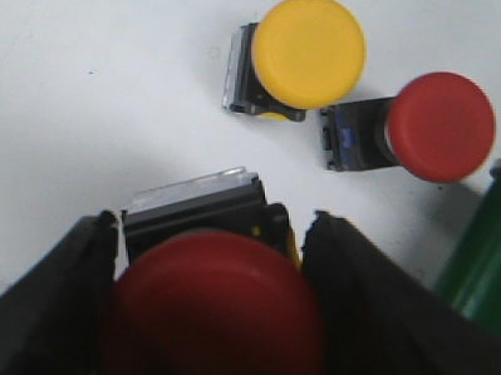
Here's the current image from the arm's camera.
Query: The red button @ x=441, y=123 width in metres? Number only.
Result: 0.04
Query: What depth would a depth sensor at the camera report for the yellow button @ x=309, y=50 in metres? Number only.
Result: 0.20
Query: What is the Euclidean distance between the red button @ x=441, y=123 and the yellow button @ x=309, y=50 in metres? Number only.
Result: 0.05
